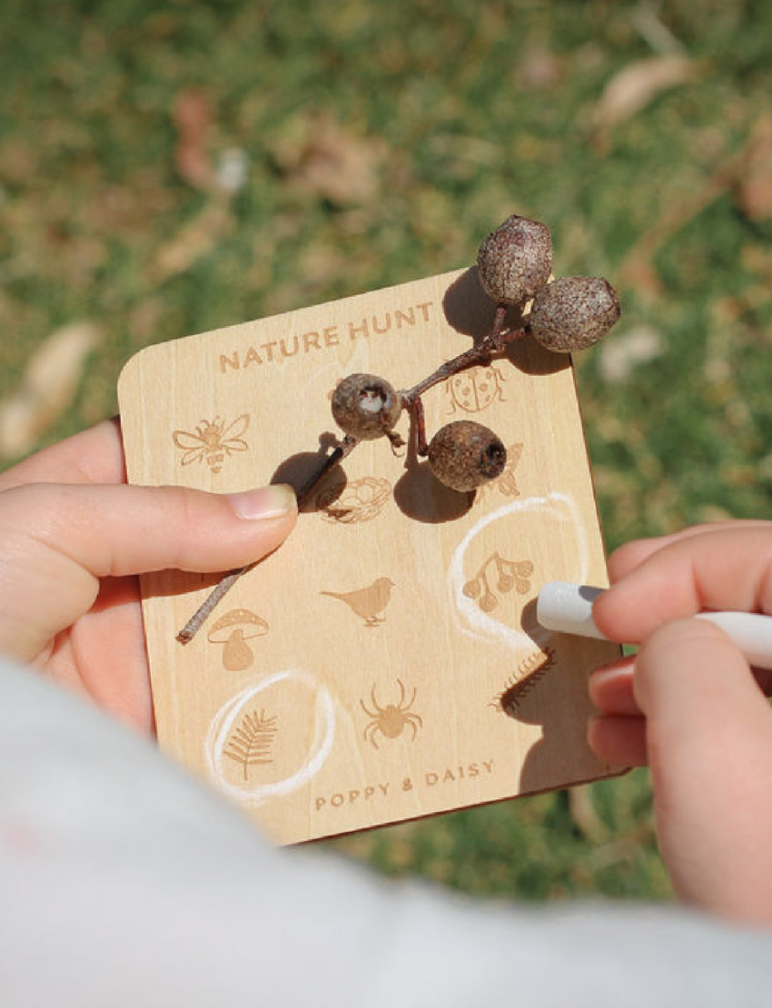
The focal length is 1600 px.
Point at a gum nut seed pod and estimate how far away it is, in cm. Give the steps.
Position in the image: (515, 260)
Opposite edges: (498, 303), (530, 221)
Apparent size = √((530 − 498)² + (303 − 221)²) = 88 px
Physical size ≈ 2.2 cm
Depth = focal length × physical size ÷ apparent size = 1600 × 2.2 ÷ 88 = 40.0 cm
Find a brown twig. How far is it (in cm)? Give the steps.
Position in the image: (349, 443)
Opposite edges: (180, 631), (503, 322)
Apparent size = √((503 − 180)² + (631 − 322)²) = 447 px
Physical size ≈ 11.5 cm
Depth = focal length × physical size ÷ apparent size = 1600 × 11.5 ÷ 447 = 41.2 cm
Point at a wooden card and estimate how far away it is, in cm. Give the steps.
Position in the image: (369, 571)
Opposite edges: (332, 305), (410, 817)
Apparent size = √((410 − 332)² + (817 − 305)²) = 518 px
Physical size ≈ 13.4 cm
Depth = focal length × physical size ÷ apparent size = 1600 × 13.4 ÷ 518 = 41.4 cm
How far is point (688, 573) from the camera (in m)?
0.388
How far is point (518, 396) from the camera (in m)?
0.416
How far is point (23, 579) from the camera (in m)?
0.419
